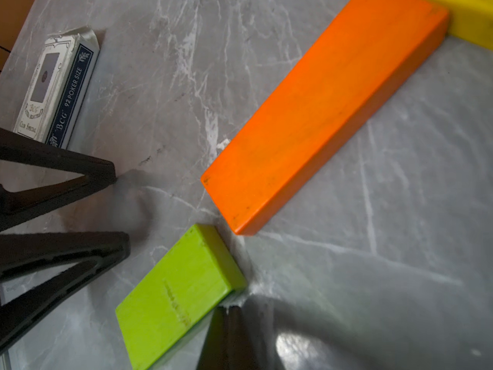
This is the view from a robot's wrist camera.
From one end to the other, the lime green block @ <195, 275> is roughly 0.06 meters.
The real width of the lime green block @ <195, 275> is roughly 0.03 meters.
